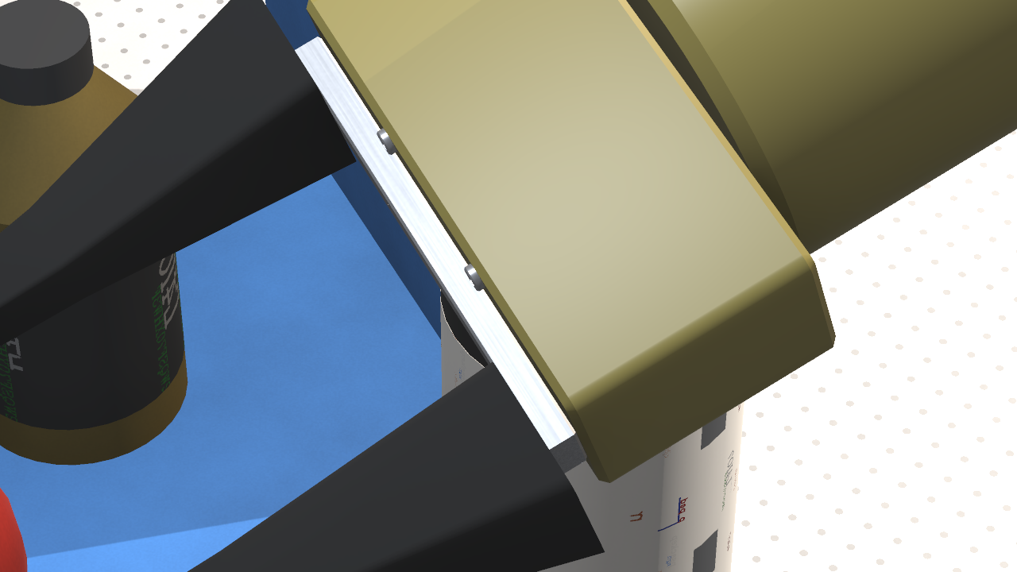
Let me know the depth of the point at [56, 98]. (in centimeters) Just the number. 84.4
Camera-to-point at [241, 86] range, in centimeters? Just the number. 58.1
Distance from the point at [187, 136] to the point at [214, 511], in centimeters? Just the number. 33.7
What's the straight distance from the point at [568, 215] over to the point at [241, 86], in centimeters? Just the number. 7.2
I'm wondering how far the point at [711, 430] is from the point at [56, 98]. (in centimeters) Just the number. 20.7
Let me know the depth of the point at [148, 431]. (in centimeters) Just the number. 92.1
